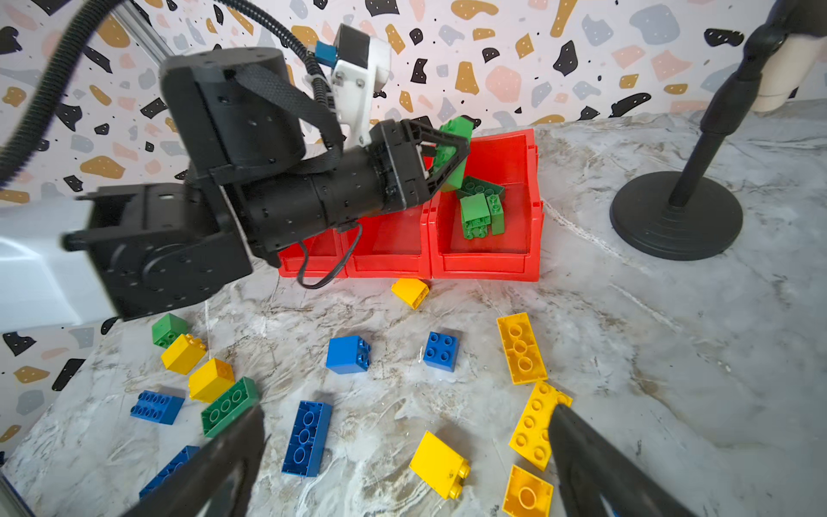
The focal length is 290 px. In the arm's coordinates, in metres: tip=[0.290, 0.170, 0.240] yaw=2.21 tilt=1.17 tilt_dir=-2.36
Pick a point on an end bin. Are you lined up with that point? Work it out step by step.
End bin: at (485, 269)
Where the gripper would land if it went straight down: (483, 472)
Offset right in the picture ≈ 0.037 m
Offset up in the picture ≈ 0.176 m
Picture right, in the arm's axes = (cos(yaw), sin(yaw)) = (cos(2.21), sin(2.21)) = (-0.597, 0.803)
Picture up, in the arm's axes = (-sin(yaw), cos(yaw)) = (-0.803, -0.597)
Move = offset right × picture right + offset up × picture up = 0.037 × (-0.597, 0.803) + 0.176 × (-0.803, -0.597) = (-0.163, -0.075) m
New position = tip + move = (0.290, 0.170) + (-0.163, -0.075) = (0.127, 0.095) m
Length of the move = √((-0.163)² + (-0.075)²) = 0.179 m
Lined up (within 0.02 m)? 0.179 ≥ 0.02, so no
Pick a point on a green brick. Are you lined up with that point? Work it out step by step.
Green brick: at (456, 129)
Where the gripper would land if it went straight down: (483, 472)
Offset right in the picture ≈ 0.036 m, after correcting for the viewing angle (in raw pixels, the point is left of the landing spot)
Offset up in the picture ≈ 0.249 m
Picture right, in the arm's axes = (cos(yaw), sin(yaw)) = (cos(2.21), sin(2.21)) = (-0.597, 0.803)
Picture up, in the arm's axes = (-sin(yaw), cos(yaw)) = (-0.803, -0.597)
Move = offset right × picture right + offset up × picture up = 0.036 × (-0.597, 0.803) + 0.249 × (-0.803, -0.597) = (-0.221, -0.120) m
New position = tip + move = (0.290, 0.170) + (-0.221, -0.120) = (0.069, 0.050) m
Length of the move = √((-0.221)² + (-0.120)²) = 0.251 m
Lined up (within 0.02 m)? 0.251 ≥ 0.02, so no
